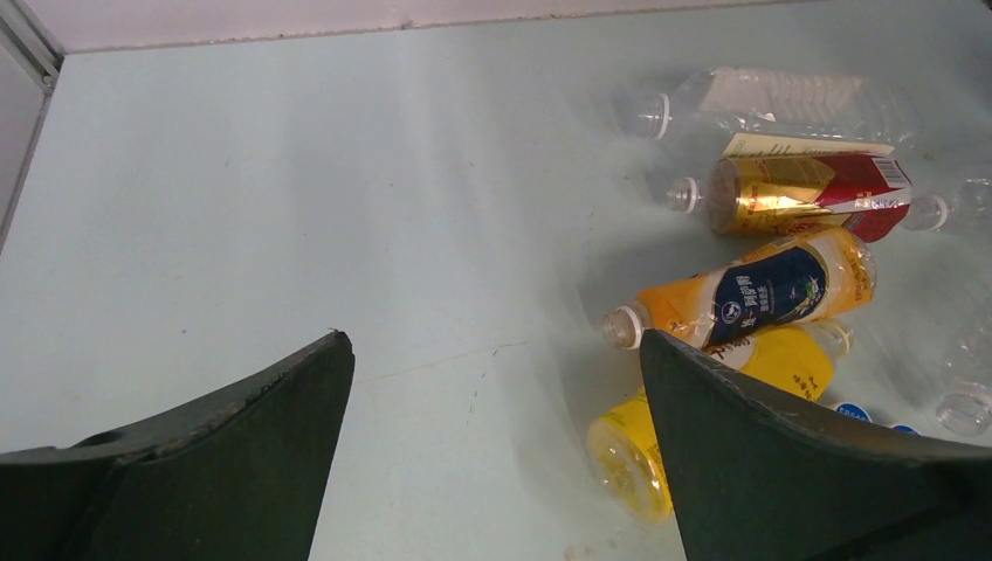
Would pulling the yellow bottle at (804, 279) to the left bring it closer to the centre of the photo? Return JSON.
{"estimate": "yes"}

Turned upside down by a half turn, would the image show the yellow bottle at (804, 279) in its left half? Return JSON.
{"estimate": "yes"}

